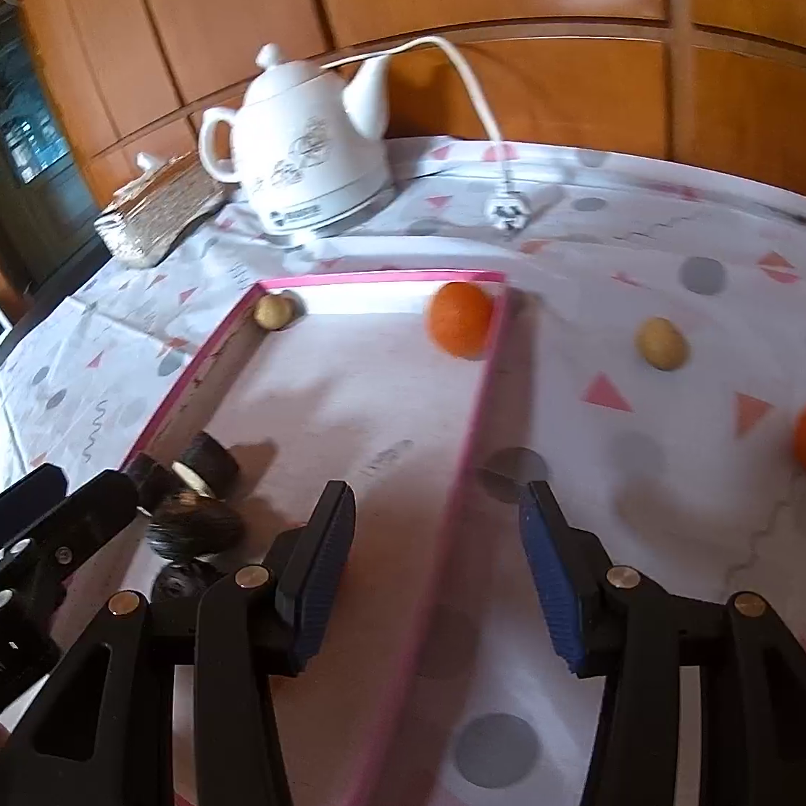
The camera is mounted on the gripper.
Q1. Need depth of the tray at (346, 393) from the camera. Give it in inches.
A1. I'd estimate 9.8 inches.

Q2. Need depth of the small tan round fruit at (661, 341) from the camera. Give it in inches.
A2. I'd estimate 8.4 inches.

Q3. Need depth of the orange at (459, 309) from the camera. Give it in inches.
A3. I'd estimate 8.8 inches.

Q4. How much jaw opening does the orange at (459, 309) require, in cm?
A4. Roughly 3.3 centimetres.

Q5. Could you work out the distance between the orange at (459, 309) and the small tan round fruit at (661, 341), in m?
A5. That's roughly 0.108 metres.

